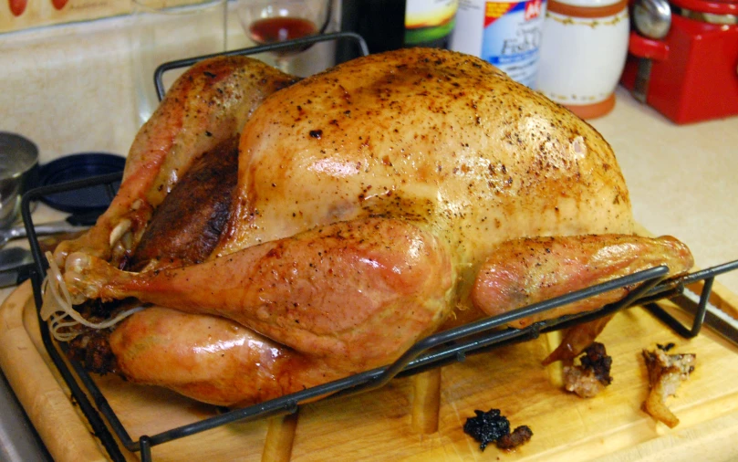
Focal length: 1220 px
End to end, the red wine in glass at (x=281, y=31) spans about 6.0 centimetres.
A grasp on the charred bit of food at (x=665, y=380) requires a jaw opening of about 2.8 centimetres.
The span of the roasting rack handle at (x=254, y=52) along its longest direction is 16.7 centimetres.
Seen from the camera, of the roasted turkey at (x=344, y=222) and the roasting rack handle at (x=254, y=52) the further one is the roasting rack handle.
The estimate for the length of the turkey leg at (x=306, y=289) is 24.1 centimetres.
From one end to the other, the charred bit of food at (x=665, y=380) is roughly 5.5 centimetres.
